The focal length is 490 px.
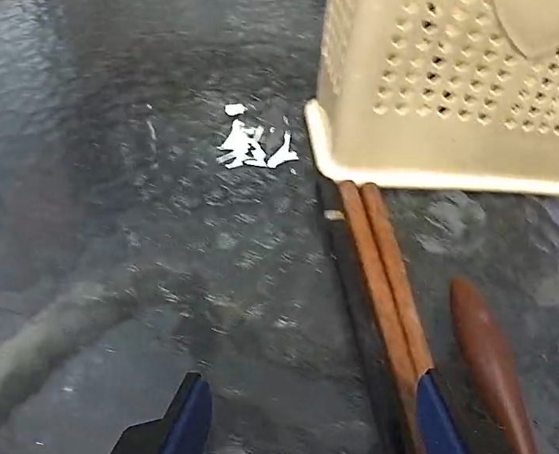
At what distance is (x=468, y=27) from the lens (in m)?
0.145

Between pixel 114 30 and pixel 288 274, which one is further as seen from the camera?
pixel 114 30

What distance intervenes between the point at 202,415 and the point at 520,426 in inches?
3.59

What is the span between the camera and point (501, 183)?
20.4 cm

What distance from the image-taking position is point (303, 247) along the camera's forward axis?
175 mm

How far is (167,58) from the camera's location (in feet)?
0.870

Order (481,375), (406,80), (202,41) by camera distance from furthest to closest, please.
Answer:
(202,41) → (406,80) → (481,375)

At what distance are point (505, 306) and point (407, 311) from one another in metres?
0.044

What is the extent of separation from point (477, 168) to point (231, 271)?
0.381 feet

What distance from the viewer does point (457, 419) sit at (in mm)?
87

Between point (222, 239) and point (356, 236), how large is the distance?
0.049m

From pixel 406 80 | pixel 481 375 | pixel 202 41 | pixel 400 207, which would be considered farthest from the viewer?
pixel 202 41

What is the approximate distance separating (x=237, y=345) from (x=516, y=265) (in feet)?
0.383

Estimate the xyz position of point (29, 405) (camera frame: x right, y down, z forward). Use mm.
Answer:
(-76, 52, 124)

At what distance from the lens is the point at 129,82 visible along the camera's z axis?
0.804 ft

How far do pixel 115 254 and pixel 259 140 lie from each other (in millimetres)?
86

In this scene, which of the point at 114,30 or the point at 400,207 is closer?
the point at 400,207

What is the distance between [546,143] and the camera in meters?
0.189

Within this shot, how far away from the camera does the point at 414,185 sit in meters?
0.198

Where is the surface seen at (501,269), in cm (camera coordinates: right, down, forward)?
(8.8, 1.6, 17.6)

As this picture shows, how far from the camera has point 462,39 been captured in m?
0.149

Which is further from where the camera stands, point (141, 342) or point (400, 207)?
point (400, 207)

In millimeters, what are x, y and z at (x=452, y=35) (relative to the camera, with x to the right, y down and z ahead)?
(58, -66, 148)
